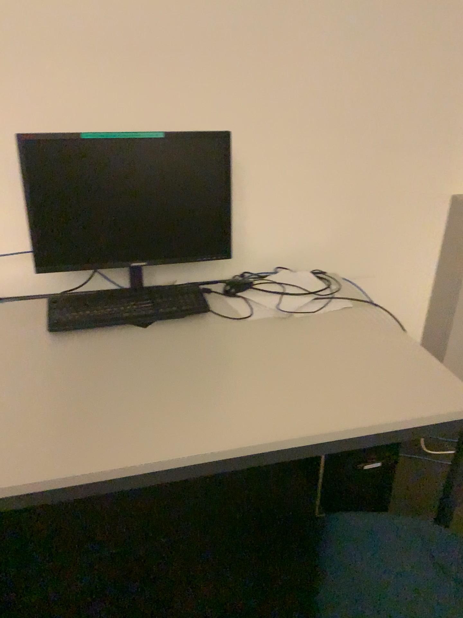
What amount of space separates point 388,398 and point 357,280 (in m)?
0.92

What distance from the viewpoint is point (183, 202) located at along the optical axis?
1.44 m

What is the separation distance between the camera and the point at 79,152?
1312 mm

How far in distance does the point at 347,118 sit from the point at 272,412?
110cm

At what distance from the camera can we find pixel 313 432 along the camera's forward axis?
1069mm

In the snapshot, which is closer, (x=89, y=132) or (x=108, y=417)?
(x=108, y=417)

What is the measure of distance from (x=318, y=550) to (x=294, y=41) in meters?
1.42

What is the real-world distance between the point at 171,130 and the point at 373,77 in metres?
0.70

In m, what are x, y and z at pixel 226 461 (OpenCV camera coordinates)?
(-0.01, 0.32, 1.02)

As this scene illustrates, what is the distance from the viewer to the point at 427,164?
1887 mm

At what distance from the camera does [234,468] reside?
3.42 ft

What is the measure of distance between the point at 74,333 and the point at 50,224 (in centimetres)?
30

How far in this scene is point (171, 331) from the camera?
144 centimetres

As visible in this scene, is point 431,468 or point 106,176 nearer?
point 106,176

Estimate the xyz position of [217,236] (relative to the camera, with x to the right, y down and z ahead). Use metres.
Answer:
(-0.04, -0.19, 1.50)

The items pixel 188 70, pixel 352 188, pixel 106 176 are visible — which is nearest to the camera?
pixel 106 176

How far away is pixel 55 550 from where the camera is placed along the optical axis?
162 cm

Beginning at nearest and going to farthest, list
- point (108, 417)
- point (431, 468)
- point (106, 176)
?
point (108, 417) → point (106, 176) → point (431, 468)

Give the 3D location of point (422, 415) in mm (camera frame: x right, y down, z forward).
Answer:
(423, 249, 1131)

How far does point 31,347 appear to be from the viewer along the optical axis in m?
1.35

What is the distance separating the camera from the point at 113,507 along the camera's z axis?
1.77 metres

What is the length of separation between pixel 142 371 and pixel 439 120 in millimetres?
1384
